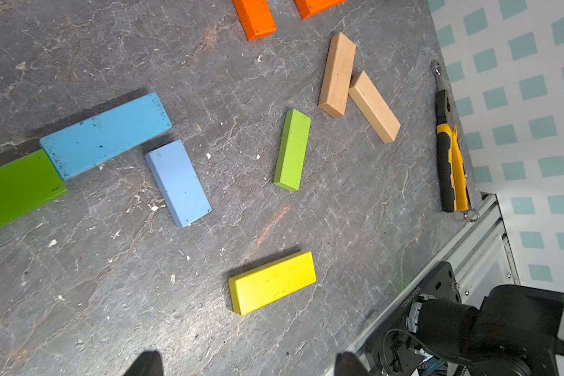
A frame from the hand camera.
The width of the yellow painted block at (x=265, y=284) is 3 centimetres.
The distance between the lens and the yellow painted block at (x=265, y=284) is 28 centimetres.
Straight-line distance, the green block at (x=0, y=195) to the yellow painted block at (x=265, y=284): 20 centimetres.
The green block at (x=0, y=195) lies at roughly 19 centimetres from the camera.
